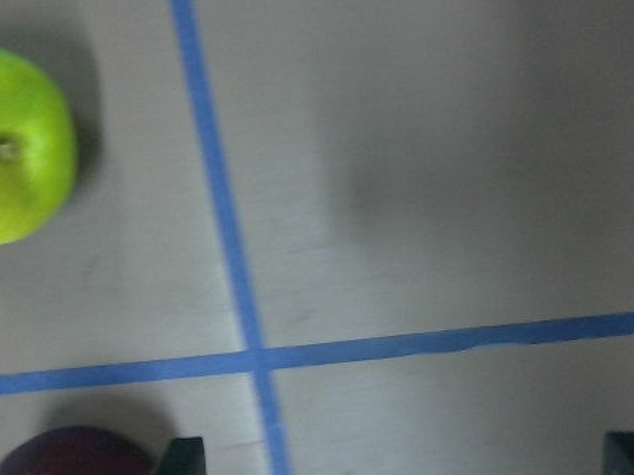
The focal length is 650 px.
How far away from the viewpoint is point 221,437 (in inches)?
11.67

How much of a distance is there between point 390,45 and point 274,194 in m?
0.076

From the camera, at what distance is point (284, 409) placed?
0.290 meters

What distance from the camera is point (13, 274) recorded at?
0.965 feet

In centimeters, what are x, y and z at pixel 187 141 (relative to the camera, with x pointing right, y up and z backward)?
(-5.4, 4.0, -27.2)

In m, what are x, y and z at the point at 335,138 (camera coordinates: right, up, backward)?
(0.007, 0.040, -0.264)

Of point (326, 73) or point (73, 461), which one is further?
point (73, 461)

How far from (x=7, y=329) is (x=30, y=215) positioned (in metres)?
0.068

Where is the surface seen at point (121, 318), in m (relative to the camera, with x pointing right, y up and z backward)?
(-0.085, -0.035, -0.292)

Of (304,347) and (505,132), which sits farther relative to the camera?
(304,347)

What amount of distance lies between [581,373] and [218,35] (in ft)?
0.670

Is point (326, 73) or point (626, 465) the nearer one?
point (626, 465)

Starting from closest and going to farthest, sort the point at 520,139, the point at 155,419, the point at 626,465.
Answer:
the point at 626,465, the point at 520,139, the point at 155,419

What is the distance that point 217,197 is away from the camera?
27.5 centimetres

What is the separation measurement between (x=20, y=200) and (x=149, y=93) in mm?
65

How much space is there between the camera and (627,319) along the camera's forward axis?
0.862ft

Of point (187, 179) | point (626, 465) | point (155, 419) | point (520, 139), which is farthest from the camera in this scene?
point (155, 419)

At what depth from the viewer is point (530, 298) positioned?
0.266 metres

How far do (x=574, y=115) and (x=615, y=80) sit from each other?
0.020m

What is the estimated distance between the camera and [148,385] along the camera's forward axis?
296 millimetres

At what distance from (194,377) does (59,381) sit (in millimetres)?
62

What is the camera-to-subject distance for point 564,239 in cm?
26.0

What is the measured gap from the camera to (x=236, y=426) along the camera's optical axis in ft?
0.965
